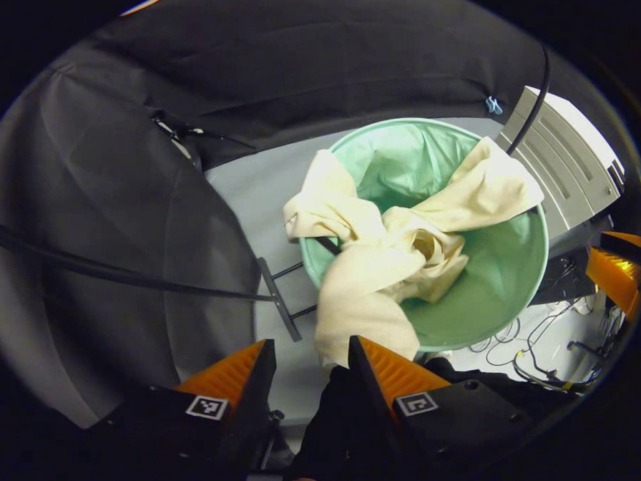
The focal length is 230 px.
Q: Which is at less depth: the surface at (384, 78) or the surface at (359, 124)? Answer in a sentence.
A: The surface at (384, 78) is the nearer one.
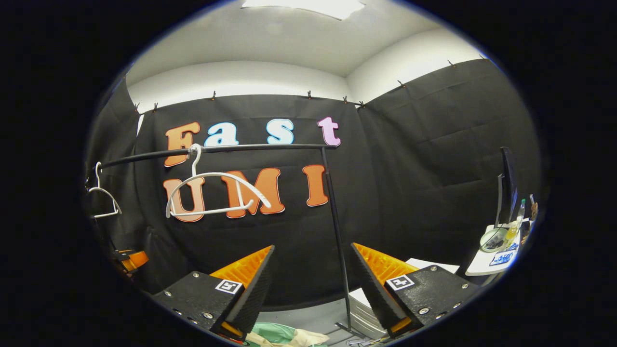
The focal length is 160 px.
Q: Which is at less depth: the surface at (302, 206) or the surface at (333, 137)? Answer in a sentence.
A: The surface at (302, 206) is the nearer one.
